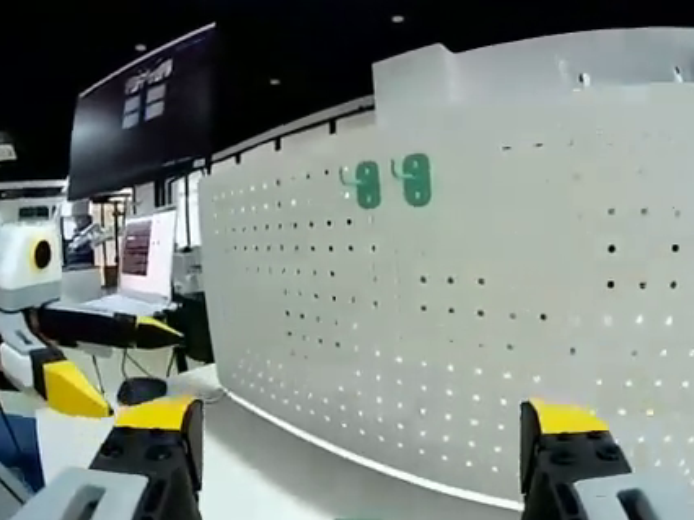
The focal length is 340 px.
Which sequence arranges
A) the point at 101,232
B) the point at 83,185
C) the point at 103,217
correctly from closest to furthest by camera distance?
the point at 83,185, the point at 101,232, the point at 103,217

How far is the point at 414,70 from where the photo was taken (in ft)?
8.826

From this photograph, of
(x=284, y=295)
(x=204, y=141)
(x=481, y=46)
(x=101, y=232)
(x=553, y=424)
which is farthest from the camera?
(x=101, y=232)

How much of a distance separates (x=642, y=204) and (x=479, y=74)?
2839 mm

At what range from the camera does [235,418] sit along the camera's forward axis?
470mm

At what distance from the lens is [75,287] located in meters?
3.014

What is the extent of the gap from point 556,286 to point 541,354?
0.181 feet

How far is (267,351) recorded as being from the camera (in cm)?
44.6

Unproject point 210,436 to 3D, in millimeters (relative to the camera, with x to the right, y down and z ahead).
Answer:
(-194, 252, 417)

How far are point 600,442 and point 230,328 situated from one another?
508 millimetres

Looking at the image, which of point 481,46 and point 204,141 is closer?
point 204,141

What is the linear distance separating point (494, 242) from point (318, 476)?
1.034 feet

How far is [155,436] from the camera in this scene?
0.072 meters

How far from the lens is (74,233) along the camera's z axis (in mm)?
3848

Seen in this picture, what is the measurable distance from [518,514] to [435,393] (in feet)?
0.529

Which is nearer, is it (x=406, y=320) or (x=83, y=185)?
(x=406, y=320)

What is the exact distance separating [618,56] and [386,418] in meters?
2.869

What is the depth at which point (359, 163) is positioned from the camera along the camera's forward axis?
0.316 m

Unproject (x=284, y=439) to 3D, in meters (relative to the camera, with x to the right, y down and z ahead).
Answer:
(-0.086, 0.245, 0.420)

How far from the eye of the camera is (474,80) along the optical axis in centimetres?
244.4

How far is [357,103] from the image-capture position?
139.96 inches

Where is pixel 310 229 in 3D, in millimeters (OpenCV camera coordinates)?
(-39, -33, 368)

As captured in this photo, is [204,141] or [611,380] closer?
[611,380]
